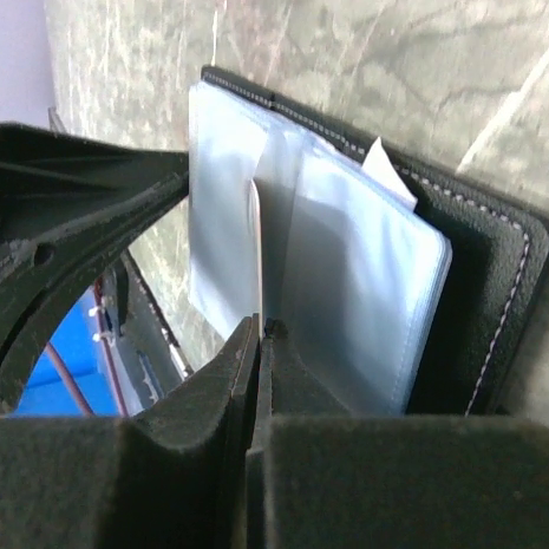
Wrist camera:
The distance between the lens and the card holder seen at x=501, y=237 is 9.4 centimetres.
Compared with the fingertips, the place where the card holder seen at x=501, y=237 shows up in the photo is higher.
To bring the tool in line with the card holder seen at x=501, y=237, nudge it right.
